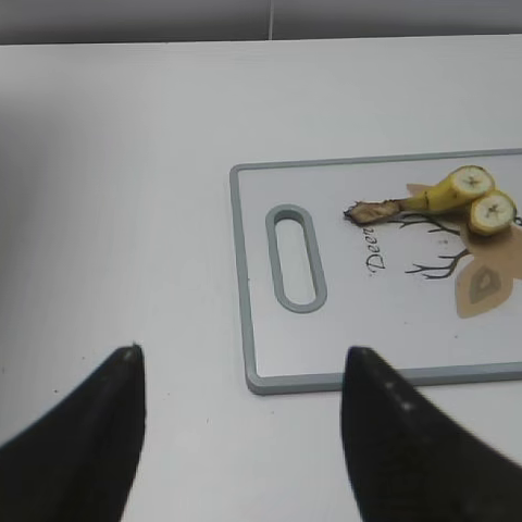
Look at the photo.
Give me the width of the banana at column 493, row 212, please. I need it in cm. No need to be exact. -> 4 cm wide.
